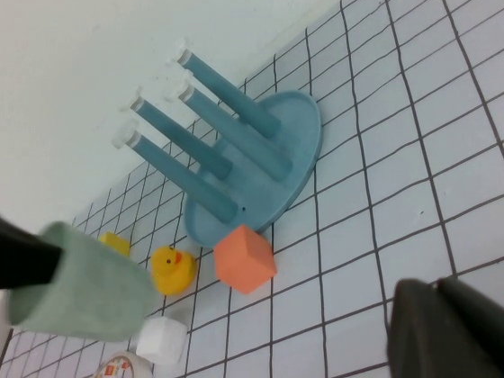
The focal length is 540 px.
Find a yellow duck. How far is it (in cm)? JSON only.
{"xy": [173, 265], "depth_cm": 49.0}
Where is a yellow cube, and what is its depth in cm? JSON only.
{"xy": [121, 243], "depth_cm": 63.0}
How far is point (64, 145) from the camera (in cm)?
75.6
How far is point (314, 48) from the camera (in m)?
0.562
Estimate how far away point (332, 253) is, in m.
0.392
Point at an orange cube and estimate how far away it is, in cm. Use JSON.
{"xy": [243, 254], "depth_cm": 40.6}
